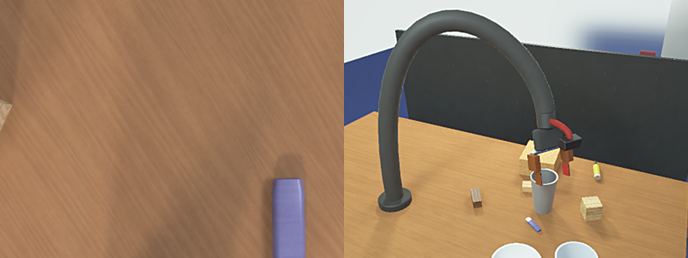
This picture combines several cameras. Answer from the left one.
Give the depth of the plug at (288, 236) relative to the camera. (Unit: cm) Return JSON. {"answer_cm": 23.0}
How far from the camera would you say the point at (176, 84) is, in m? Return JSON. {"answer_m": 0.237}
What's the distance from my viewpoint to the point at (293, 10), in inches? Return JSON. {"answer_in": 9.3}
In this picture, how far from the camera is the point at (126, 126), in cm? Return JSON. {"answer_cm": 23.7}
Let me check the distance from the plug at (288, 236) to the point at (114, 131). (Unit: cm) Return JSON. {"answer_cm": 9.2}
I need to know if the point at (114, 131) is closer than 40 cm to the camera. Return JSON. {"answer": true}
